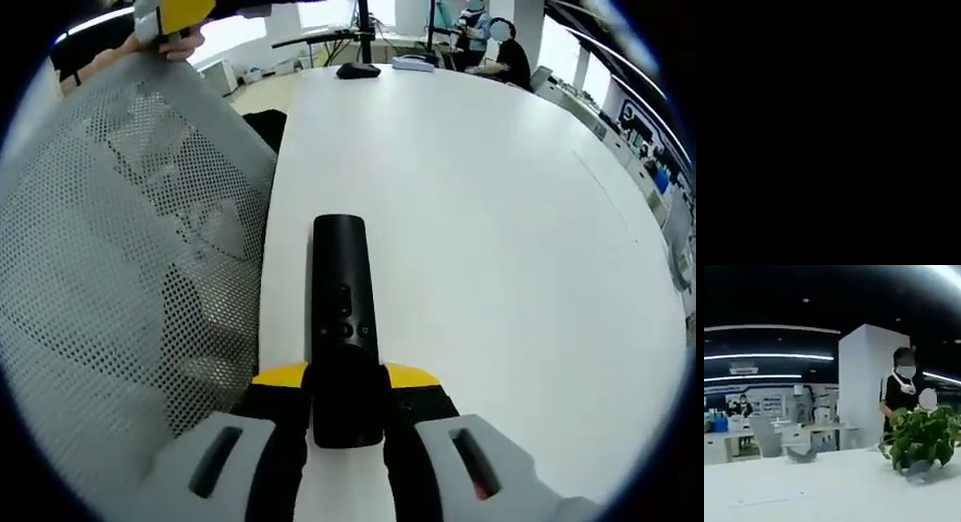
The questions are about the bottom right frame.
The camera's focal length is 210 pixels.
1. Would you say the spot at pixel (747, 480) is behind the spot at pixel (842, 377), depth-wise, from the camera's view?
No.
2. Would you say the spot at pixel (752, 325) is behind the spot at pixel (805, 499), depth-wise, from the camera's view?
Yes.
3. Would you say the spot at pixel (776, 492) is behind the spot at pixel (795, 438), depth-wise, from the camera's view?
No.
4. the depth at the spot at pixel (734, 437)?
Approximately 2.53 metres.
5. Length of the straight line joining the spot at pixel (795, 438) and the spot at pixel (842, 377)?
Approximately 1.37 metres.
